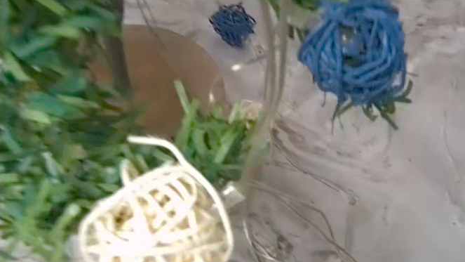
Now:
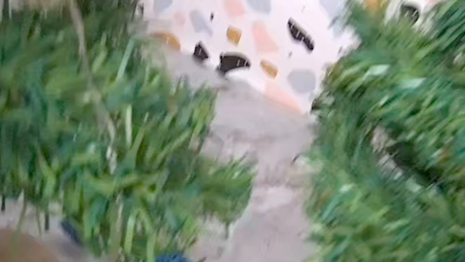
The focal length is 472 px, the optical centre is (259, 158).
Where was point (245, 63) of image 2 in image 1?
out of view
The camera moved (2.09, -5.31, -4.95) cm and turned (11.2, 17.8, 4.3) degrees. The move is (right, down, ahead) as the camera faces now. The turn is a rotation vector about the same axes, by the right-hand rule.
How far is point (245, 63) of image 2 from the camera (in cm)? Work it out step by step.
Match in image 1: out of view, so can't triangulate
Estimated depth ≈ 61.9 cm
